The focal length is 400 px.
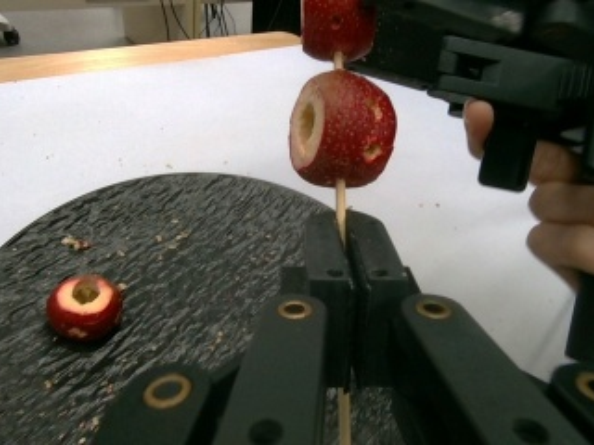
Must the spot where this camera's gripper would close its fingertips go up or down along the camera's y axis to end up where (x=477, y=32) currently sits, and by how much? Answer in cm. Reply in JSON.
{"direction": "up", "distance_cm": 5.6}

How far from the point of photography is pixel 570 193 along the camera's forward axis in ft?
0.442

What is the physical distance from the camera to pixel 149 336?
186mm

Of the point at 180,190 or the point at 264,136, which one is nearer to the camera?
the point at 180,190

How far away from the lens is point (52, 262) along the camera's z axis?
19.6cm

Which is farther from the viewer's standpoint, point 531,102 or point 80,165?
point 80,165

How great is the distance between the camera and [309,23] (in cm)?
10.1

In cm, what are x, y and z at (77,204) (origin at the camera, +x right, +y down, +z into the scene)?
(-12.1, -1.0, 22.0)

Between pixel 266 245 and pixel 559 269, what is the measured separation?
14.8 centimetres

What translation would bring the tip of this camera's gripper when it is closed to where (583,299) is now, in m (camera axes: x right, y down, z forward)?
(0.085, 0.018, 0.019)

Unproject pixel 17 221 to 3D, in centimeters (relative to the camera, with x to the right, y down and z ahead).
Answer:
(-16.1, 0.0, 23.2)

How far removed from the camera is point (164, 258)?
21.9cm

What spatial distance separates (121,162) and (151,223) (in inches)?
3.30

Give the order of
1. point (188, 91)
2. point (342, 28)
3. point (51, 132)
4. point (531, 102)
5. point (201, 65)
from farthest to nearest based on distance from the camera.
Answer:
point (201, 65), point (188, 91), point (51, 132), point (531, 102), point (342, 28)

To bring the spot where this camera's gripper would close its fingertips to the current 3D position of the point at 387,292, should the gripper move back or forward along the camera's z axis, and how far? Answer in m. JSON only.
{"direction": "back", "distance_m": 0.038}

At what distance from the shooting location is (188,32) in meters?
1.689

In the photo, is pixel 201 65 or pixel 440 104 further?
pixel 440 104

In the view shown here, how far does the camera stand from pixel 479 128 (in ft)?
0.478

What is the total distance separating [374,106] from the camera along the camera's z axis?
81 mm

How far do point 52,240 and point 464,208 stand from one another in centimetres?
28.9

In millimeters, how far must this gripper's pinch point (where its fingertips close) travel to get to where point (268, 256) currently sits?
124

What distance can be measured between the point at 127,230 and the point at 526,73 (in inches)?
7.93

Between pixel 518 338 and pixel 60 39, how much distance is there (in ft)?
6.666

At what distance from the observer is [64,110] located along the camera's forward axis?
32.2cm

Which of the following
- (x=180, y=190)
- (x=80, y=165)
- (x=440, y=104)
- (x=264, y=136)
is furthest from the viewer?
(x=440, y=104)

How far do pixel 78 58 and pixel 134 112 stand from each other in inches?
6.03

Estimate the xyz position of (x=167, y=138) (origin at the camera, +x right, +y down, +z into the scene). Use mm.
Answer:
(-103, -67, 321)
